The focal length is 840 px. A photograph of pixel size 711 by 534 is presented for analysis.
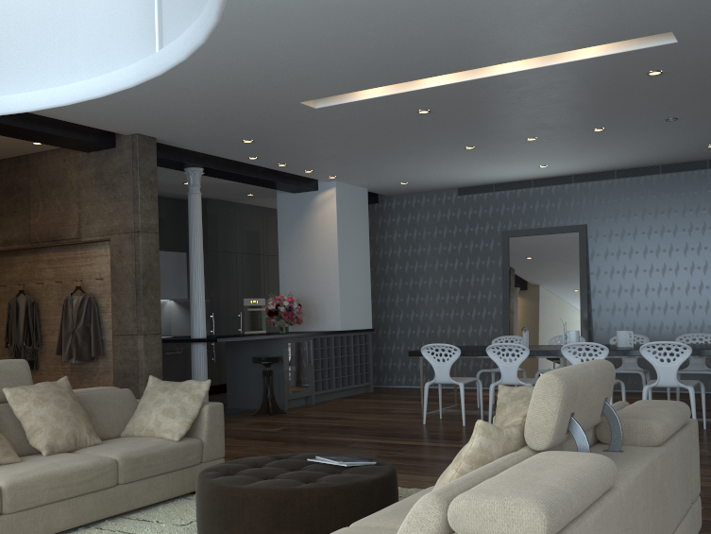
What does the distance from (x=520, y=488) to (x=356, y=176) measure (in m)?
9.30

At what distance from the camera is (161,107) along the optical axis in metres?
7.23

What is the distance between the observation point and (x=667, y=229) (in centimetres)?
1121

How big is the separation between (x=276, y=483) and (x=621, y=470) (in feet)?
5.56

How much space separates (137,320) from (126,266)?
0.56 metres

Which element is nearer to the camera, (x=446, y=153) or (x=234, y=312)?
(x=446, y=153)

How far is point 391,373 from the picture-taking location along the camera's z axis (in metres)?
13.1

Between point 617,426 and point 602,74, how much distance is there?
424 cm

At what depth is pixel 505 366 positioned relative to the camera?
323 inches

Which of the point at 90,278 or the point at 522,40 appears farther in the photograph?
the point at 90,278

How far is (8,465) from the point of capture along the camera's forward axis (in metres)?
4.44

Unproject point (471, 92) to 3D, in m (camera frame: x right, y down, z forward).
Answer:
(0.98, -1.47, 7.18)

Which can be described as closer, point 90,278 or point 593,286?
point 90,278

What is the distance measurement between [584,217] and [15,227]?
740 cm

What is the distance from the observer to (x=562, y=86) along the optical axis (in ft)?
23.4

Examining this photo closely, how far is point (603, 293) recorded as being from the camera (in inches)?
456

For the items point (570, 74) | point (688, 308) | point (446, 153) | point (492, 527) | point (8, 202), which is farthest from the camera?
point (688, 308)

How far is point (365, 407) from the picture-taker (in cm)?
1028

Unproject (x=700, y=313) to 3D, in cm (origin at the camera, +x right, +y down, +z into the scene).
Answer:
(444, 60, 1098)

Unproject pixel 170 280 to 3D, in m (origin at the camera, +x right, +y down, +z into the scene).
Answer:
(-2.77, 0.20, 12.44)

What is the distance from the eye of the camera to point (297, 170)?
1065 cm

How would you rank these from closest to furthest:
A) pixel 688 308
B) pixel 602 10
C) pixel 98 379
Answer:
pixel 602 10
pixel 98 379
pixel 688 308

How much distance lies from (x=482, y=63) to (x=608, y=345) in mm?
4052
